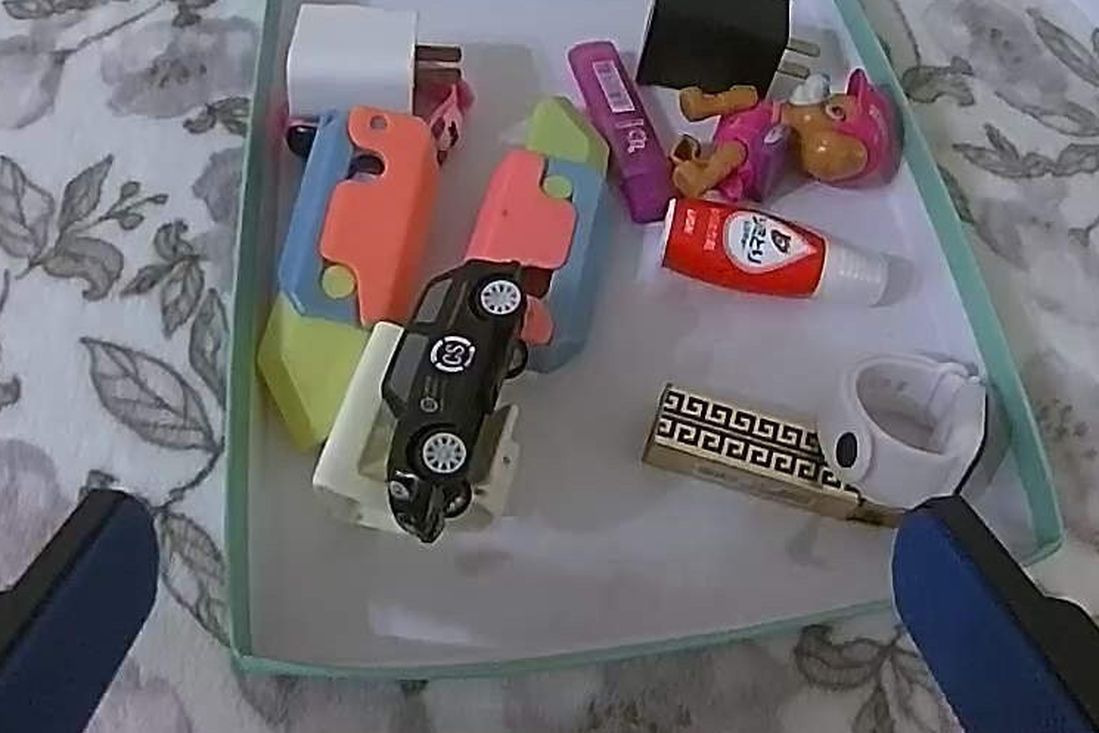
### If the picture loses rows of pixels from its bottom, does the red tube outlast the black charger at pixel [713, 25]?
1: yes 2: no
2

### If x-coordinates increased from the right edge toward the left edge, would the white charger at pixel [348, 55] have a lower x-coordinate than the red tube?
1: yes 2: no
2

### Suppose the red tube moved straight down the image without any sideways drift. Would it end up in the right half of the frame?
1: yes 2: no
1

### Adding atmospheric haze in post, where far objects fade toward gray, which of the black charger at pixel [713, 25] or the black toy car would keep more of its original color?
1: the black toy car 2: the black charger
1

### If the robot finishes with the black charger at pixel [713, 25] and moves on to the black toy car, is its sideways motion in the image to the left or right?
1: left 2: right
1

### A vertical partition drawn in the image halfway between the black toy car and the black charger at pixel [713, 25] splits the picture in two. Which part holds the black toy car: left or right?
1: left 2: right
1

